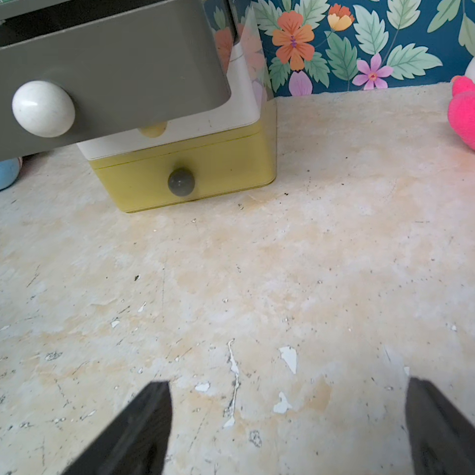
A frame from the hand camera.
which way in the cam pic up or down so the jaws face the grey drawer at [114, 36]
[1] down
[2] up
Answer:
2
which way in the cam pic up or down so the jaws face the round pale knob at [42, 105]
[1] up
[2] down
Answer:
1
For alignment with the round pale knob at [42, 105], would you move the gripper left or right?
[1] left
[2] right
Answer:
1
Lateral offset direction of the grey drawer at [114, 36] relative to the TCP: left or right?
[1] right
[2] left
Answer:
2
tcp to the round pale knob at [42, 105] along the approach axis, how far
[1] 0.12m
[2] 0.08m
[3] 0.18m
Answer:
1
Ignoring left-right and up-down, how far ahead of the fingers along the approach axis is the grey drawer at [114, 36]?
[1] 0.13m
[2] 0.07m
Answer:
1
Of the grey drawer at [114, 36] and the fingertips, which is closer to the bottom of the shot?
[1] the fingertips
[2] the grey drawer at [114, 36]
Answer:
1
